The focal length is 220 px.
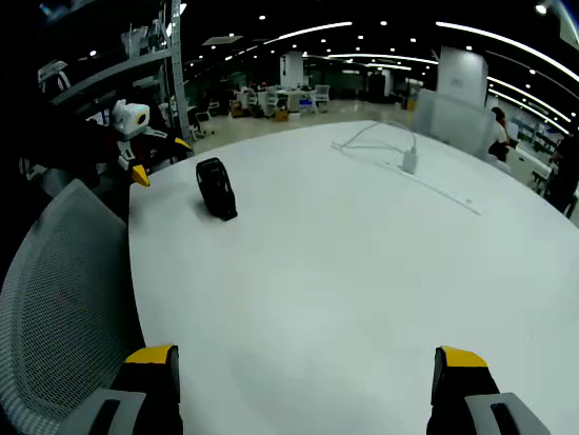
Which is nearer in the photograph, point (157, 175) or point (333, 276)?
point (333, 276)

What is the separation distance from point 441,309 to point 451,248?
0.120 meters

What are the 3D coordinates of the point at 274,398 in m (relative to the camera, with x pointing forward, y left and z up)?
(0.138, 0.016, -0.147)

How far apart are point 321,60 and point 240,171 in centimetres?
604.0

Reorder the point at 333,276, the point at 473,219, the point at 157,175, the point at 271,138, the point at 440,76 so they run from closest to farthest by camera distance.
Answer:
the point at 333,276 < the point at 473,219 < the point at 157,175 < the point at 271,138 < the point at 440,76

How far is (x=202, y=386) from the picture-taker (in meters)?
0.145

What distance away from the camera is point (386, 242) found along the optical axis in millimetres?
284

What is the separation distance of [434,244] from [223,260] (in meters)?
0.296

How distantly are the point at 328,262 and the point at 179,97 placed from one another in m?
1.111

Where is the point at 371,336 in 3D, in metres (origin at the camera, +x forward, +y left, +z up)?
(0.180, -0.077, -0.113)

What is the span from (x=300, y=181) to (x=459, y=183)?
41.0 centimetres

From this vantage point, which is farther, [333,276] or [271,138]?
[271,138]

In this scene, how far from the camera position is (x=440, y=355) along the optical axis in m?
0.076

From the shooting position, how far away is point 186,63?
4.340m

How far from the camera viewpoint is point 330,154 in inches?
21.95

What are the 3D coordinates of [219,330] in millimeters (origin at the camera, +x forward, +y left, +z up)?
(194, 72, -110)

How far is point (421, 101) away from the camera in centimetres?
94.6

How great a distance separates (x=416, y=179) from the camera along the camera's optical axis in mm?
448

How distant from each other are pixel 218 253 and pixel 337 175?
11.49 inches

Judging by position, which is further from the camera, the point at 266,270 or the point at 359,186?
the point at 359,186

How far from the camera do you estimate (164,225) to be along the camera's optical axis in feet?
1.114

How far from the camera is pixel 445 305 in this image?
19.4 centimetres

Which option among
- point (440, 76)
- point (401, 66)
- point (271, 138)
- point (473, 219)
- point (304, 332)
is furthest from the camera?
point (401, 66)
